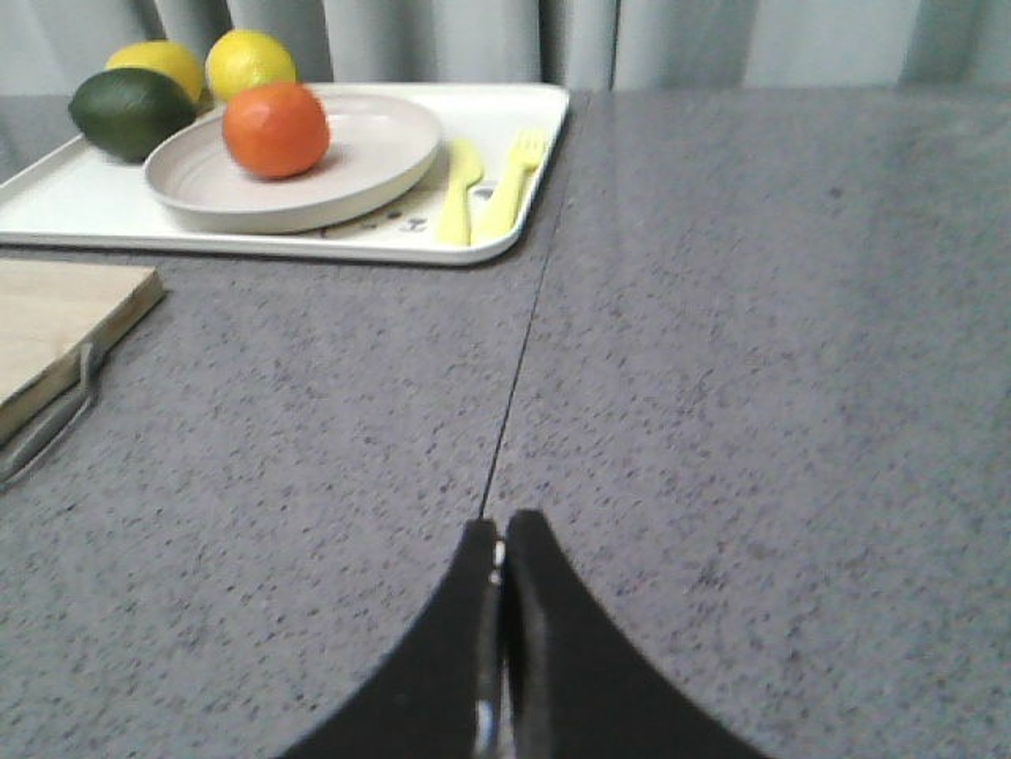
the orange measured width (m):
0.068
the plate depth (m):
0.589
